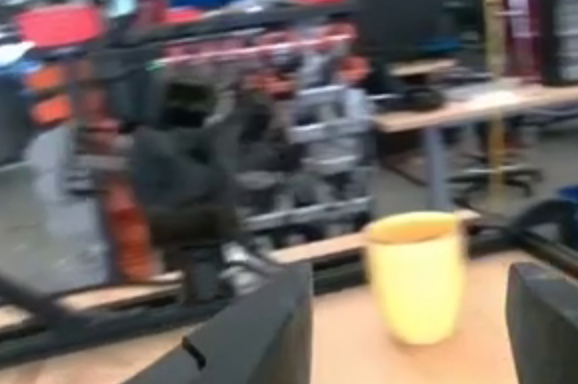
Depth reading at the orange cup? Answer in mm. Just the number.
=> 552
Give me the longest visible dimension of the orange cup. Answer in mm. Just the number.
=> 121
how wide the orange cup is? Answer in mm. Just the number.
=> 85
